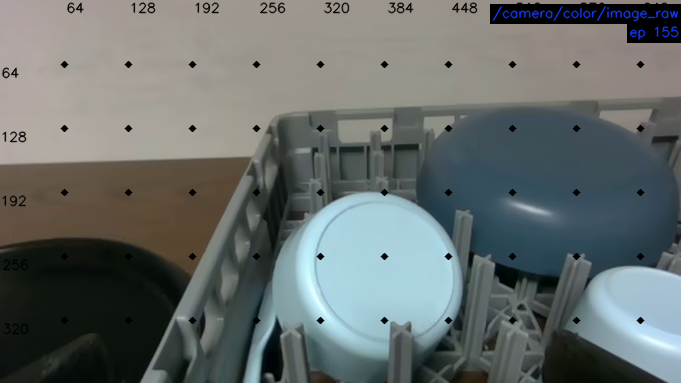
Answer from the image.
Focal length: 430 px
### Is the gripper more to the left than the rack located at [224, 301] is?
No

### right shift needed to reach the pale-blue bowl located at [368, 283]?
Yes

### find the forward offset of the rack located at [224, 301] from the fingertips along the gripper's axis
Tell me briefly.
Something like 146 mm.

